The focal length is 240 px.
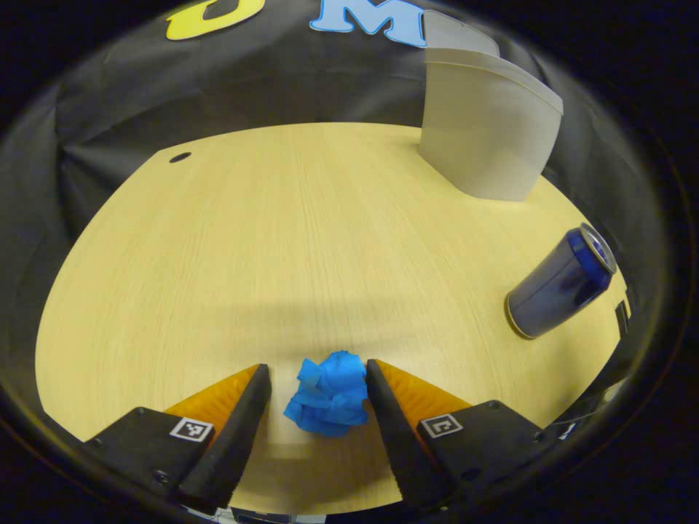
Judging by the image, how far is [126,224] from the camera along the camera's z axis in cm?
24.0

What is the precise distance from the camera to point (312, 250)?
0.231m

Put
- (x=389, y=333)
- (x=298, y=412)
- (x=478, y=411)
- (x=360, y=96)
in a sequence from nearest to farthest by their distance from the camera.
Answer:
(x=478, y=411), (x=298, y=412), (x=389, y=333), (x=360, y=96)

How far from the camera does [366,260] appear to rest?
228mm

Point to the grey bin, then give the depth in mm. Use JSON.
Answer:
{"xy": [482, 131], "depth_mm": 250}

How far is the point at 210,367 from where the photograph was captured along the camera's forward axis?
14.1 cm

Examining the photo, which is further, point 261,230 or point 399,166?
point 399,166

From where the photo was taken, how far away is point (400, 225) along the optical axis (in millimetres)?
269

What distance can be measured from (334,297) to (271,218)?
0.137m

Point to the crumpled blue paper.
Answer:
(329,393)

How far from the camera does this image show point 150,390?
11.2 centimetres

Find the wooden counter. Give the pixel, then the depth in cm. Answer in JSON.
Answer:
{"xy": [227, 240], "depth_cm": 23.2}

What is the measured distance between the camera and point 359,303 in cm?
19.5

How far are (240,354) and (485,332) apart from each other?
0.703ft

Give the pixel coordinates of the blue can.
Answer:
(558,284)

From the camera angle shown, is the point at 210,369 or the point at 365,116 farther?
the point at 365,116

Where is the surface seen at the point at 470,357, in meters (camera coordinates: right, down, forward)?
(0.107, 0.090, 0.166)

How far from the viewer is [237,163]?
0.367 metres

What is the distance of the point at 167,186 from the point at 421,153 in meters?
0.512

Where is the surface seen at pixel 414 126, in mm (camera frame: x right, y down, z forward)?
(256, -546, 687)

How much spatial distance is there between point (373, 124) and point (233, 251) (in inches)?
25.55
